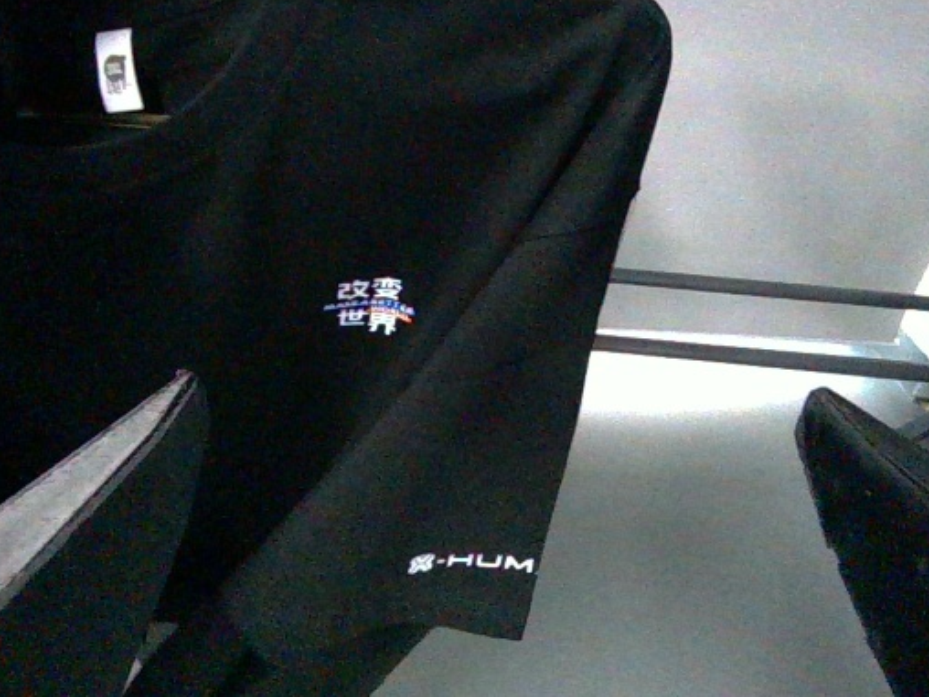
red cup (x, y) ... No red cup visible.
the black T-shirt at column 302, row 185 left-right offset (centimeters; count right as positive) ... -6
